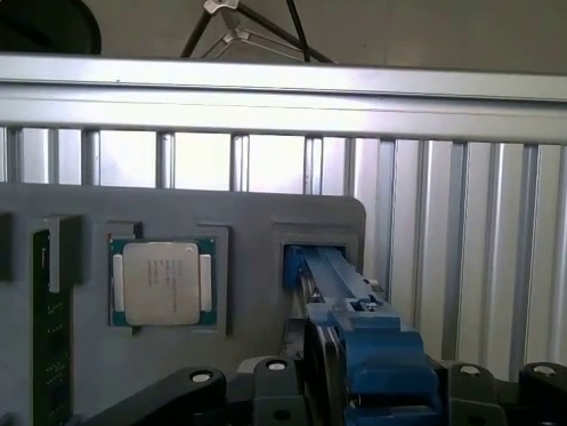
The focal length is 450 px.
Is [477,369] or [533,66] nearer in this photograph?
[477,369]

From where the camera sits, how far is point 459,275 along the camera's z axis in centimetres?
24.9

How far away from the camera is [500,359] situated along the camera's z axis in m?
0.251

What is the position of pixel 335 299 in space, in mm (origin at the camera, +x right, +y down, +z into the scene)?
(18, 29, 154)

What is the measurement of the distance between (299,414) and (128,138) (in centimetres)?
19.4

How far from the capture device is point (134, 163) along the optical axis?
24.6cm

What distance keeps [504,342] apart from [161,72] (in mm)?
242

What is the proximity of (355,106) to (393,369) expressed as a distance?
0.559 feet

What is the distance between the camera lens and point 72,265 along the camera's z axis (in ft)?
0.758

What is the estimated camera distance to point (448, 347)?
9.88 inches

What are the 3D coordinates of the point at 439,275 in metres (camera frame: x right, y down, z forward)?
(0.087, 0.035, 0.249)

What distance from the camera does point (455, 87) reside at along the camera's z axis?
0.804 feet

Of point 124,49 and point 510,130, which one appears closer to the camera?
point 510,130

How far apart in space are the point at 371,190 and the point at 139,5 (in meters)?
1.027

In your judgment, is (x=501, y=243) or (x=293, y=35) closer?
(x=501, y=243)

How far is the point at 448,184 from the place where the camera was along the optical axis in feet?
0.811

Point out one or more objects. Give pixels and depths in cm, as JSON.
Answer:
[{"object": "fixture plate", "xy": [248, 218], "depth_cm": 24.0}, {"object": "small square silver chip", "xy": [163, 284], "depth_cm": 23.0}, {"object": "disk", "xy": [379, 371], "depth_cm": 10.4}, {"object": "green memory stick", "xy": [46, 343], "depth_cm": 23.0}]

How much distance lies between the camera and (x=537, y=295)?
250 mm
